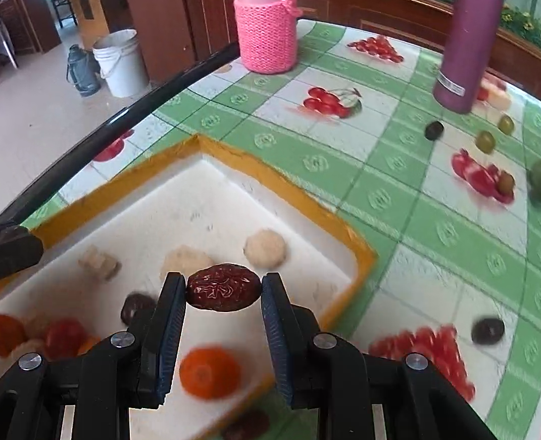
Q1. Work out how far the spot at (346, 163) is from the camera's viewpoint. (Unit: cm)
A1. 28.1 cm.

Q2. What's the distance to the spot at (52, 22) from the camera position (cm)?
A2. 234.6 cm.

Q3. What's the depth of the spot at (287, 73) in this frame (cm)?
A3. 37.9 cm.

